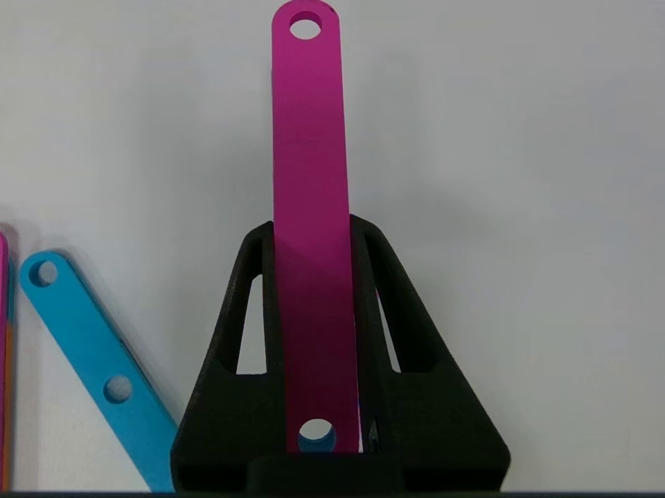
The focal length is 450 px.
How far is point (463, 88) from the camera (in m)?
0.201
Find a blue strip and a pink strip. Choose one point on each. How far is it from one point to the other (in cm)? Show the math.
Blue strip: at (98, 355), depth ≈ 16.1 cm
Pink strip: at (314, 256), depth ≈ 12.4 cm
Offset in the image plane ≈ 8.2 cm
Depth offset = 16.1 - 12.4 = 3.7 cm
Distance = √(offset in the image plane² + depth offset²) = √(8.2² + 3.7²) = 9.0 cm
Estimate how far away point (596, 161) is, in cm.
19.9
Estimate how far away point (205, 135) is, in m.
0.186
